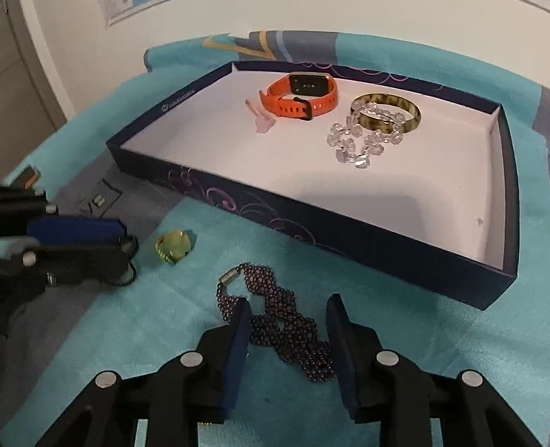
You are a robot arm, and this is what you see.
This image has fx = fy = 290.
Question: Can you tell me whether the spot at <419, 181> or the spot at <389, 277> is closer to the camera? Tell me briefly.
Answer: The spot at <389, 277>, by the look of it.

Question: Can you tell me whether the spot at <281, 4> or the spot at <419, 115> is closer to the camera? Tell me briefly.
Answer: The spot at <419, 115>, by the look of it.

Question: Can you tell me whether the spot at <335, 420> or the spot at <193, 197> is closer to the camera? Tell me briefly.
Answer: The spot at <335, 420>, by the look of it.

